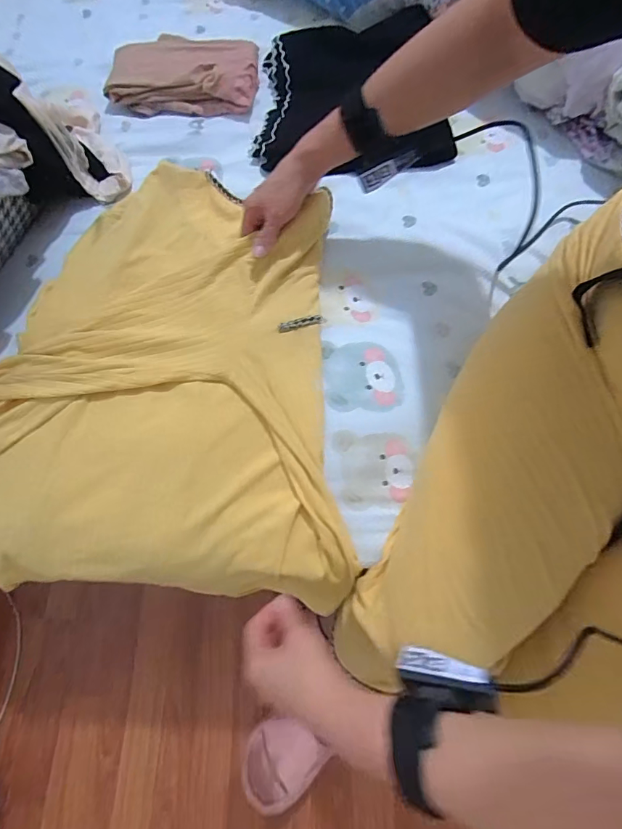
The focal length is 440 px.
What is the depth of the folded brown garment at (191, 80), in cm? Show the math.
Opposite edges: (107, 77), (259, 77)
Physical size ≈ 25.0 cm
Apparent size = 259 - 107 = 152 px
Distance = focal length · physical size / apparent size = 440 · 25.0 / 152 = 72.4 cm
